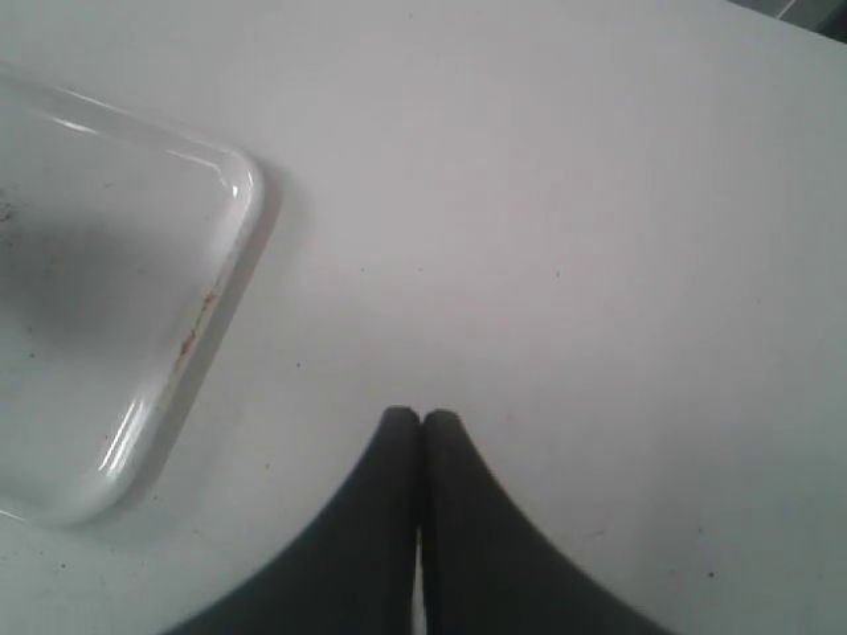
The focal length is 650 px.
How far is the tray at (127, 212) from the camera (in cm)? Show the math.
Physical span ≈ 18.4 cm
Edges: (131, 114), (131, 482)
Apparent span = 482 - 114 = 368 px
Distance from the camera = focal length · physical span / apparent span = 650 · 18.4 / 368 = 32.5 cm
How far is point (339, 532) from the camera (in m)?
0.077
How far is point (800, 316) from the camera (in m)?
0.356
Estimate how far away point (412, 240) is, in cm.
34.2
